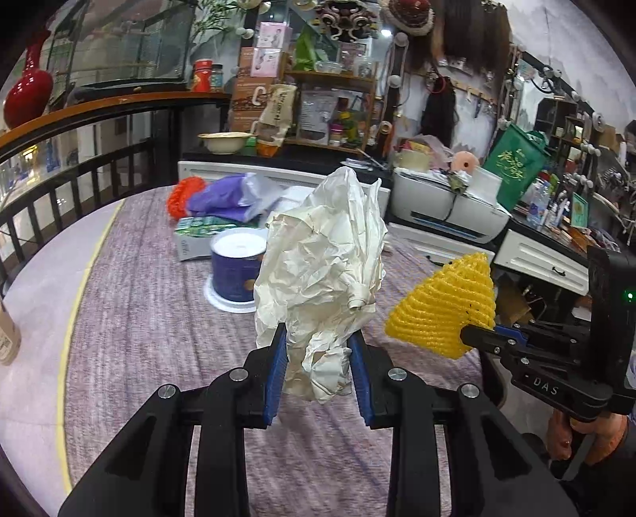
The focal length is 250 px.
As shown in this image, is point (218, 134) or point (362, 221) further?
point (218, 134)

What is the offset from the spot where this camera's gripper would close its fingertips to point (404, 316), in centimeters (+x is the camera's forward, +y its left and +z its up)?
(5.4, -6.9, -0.5)

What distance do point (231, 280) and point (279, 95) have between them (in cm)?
70.4

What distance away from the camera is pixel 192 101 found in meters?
0.79

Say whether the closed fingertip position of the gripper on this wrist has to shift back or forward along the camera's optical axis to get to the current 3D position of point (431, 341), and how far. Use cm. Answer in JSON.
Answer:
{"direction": "forward", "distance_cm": 5.5}

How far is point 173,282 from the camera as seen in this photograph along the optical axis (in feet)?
0.85

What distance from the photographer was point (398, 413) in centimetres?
6.2

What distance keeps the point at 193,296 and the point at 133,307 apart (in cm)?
7.7

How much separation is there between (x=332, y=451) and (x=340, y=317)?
12.0 cm

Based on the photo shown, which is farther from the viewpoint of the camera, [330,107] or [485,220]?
[330,107]

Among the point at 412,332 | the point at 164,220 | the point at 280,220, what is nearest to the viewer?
the point at 280,220

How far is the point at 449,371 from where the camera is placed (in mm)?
209

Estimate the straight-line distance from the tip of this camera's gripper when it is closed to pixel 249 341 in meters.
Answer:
0.11

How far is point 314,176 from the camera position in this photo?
71.3 centimetres

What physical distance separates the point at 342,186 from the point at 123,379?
233 mm

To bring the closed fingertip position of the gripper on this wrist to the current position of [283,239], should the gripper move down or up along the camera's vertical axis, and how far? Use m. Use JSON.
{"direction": "up", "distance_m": 0.050}

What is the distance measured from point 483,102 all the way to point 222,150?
3.762ft

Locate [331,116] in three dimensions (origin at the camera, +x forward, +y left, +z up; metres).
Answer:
(0.791, -0.046, 0.565)

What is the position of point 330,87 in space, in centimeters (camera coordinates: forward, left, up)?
(75.6, -4.2, 69.4)

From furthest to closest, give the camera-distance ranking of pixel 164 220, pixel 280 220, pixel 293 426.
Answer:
1. pixel 164 220
2. pixel 293 426
3. pixel 280 220

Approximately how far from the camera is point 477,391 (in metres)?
0.06

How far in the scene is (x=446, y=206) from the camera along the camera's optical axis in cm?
64.2

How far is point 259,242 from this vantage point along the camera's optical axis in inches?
9.70

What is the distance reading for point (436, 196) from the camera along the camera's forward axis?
25.04 inches

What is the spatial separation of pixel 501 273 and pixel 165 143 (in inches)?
80.63

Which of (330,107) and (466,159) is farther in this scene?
(466,159)

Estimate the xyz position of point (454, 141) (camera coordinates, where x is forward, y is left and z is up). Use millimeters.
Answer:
(875, -610, 567)
